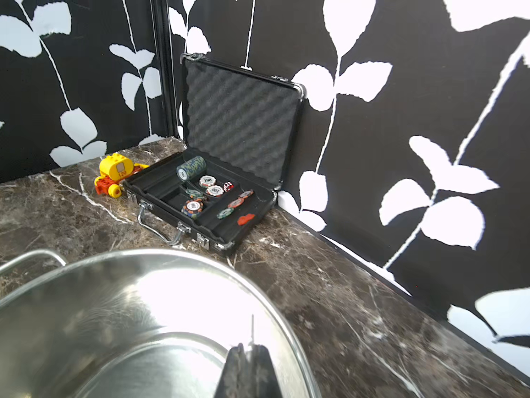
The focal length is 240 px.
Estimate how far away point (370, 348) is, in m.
0.356
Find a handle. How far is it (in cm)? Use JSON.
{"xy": [145, 206], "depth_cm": 48.3}
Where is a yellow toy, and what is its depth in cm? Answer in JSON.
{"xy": [116, 166], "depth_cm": 52.2}
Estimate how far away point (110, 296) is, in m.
0.237
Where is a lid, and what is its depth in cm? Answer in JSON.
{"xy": [239, 107], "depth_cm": 51.8}
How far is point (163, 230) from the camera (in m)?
0.482
